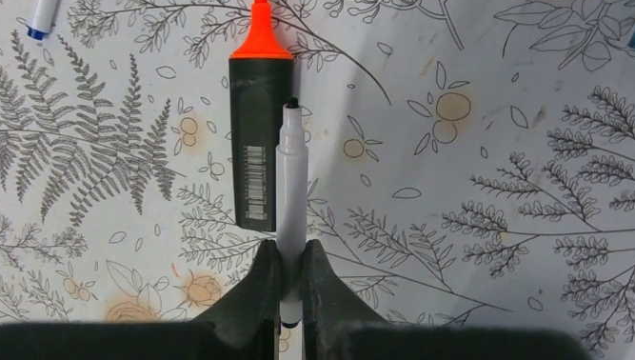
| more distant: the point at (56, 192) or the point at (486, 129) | The point at (56, 192). |
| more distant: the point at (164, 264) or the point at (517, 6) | The point at (164, 264). |
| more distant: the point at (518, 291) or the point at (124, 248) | The point at (124, 248). |
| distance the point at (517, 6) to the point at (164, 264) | 195 millimetres. |
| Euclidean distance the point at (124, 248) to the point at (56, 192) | 50 millimetres. |
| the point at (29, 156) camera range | 218 millimetres. |
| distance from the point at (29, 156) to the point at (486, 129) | 232 millimetres. |
